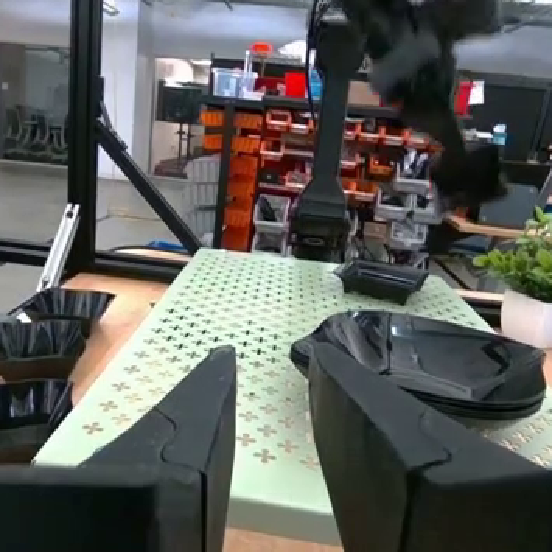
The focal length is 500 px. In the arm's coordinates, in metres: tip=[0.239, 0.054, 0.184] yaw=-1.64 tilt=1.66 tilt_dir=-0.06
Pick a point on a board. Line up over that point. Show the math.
Board: at (266, 352)
Going straight down, the gripper lands: below the image
Error right in the image ≈ 0.017 m
Error up in the image ≈ 0.145 m
Image right, in the arm's axes = (cos(yaw), sin(yaw)) = (cos(-1.64), sin(-1.64)) = (-0.069, -0.998)
Image up, in the arm's axes = (-sin(yaw), cos(yaw)) = (0.998, -0.069)
Move = error right · image right + error up · image up = 0.017 · (-0.069, -0.998) + 0.145 · (0.998, -0.069) = (0.144, -0.027) m
Goal = tip + move = (0.239, 0.054) + (0.144, -0.027) = (0.383, 0.027) m
Length of the move = √(0.144² + (-0.027)²) = 0.147 m
Lined up already (within 0.02 m)? 0.147 ≥ 0.02, so no
